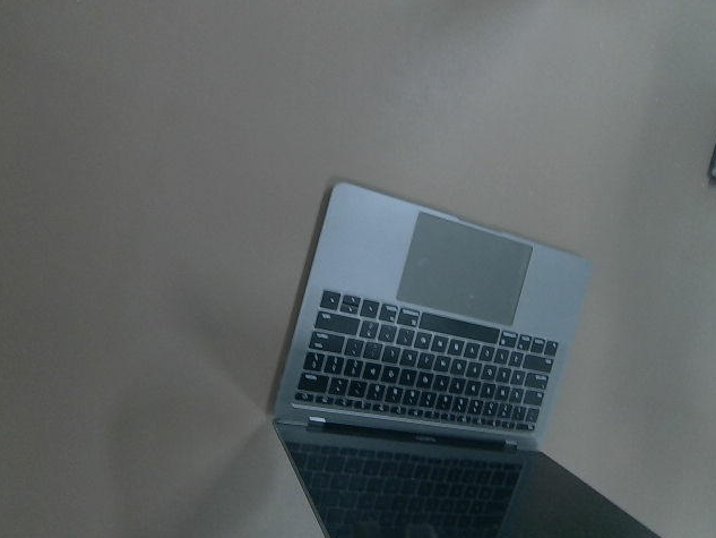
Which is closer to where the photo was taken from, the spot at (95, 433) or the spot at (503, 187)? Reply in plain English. Should be the spot at (95, 433).
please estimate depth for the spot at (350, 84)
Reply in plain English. That's 44.8 cm.
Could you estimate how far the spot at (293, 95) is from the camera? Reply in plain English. I'd estimate 43.2 cm.
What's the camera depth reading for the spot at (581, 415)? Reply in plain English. Somewhere near 59.8 cm.
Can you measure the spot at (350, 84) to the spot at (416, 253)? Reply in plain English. Close to 15.8 cm.
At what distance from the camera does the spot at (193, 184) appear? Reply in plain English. Roughly 41.0 cm from the viewpoint.
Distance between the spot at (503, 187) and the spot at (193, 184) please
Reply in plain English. About 29.3 cm apart.
